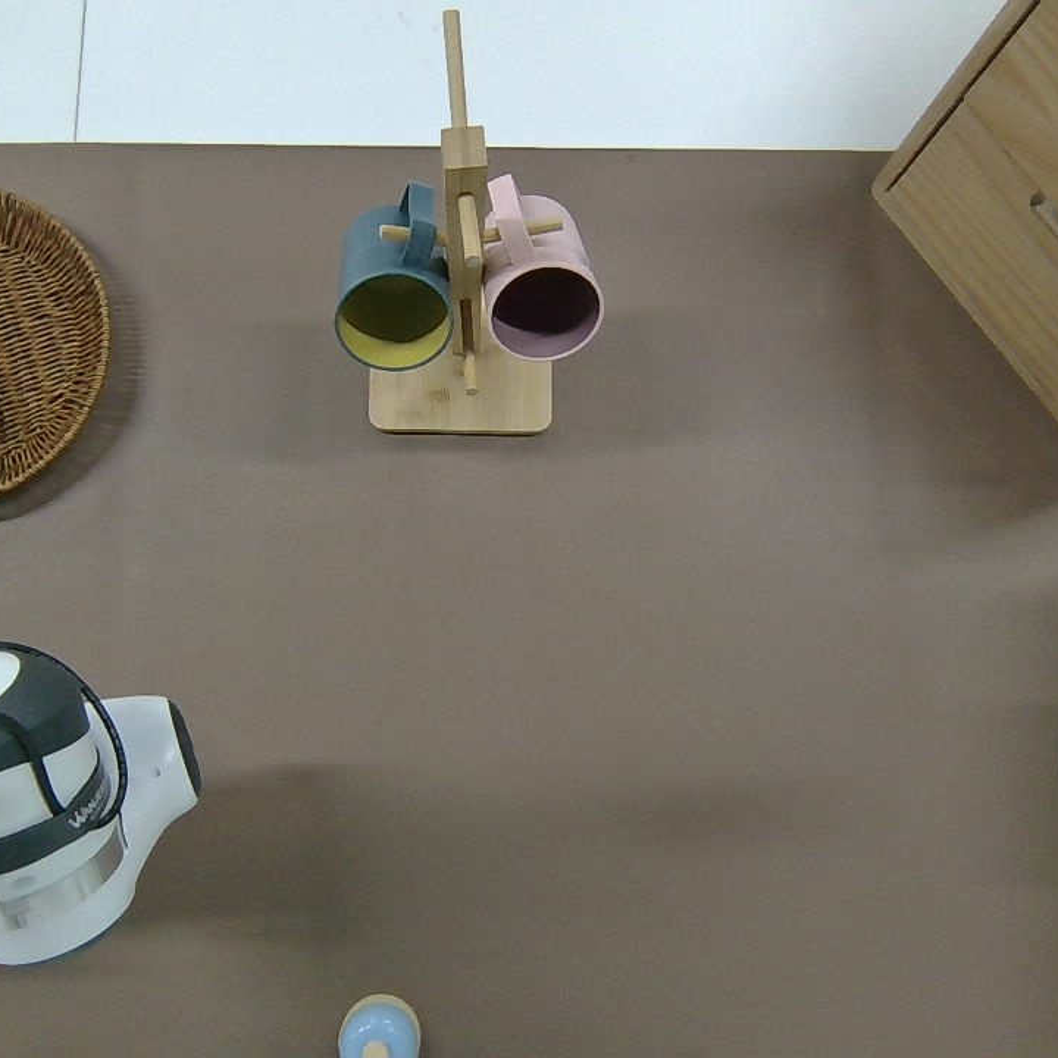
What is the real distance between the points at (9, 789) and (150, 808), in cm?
11.2
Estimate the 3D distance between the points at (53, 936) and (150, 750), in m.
0.120
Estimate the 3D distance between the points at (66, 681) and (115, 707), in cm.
10.9
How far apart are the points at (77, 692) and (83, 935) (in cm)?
13.6
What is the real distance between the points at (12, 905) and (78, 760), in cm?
8.1
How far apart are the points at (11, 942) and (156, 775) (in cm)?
11.8
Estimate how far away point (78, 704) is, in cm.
55.4
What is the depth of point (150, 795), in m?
0.618
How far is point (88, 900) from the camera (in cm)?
55.9
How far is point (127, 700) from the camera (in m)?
0.665
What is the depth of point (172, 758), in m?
0.638
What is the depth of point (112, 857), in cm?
57.3
